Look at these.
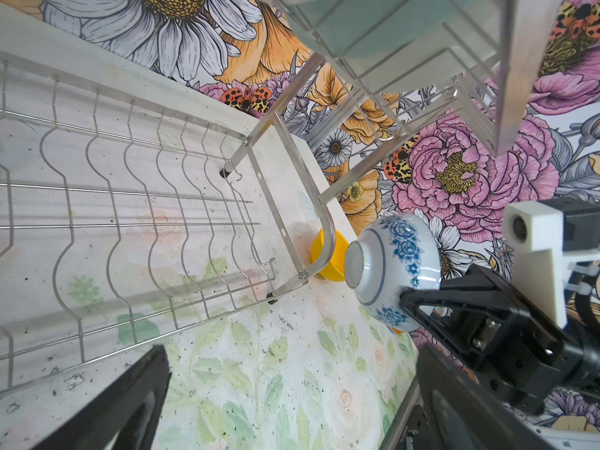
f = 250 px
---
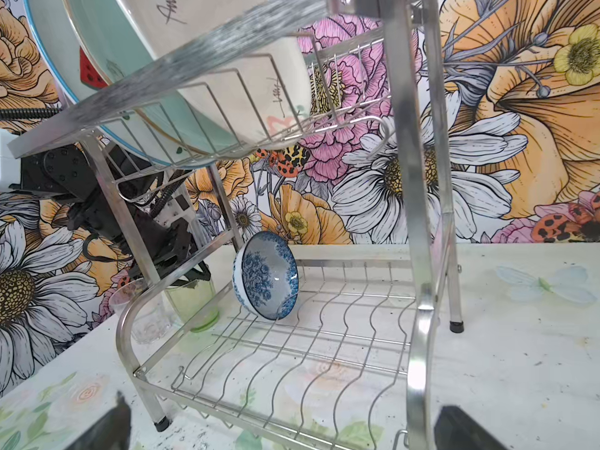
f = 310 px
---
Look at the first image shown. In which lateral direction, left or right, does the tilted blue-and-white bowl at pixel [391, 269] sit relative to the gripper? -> right
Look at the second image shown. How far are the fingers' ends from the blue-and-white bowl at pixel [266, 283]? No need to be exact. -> 393 mm
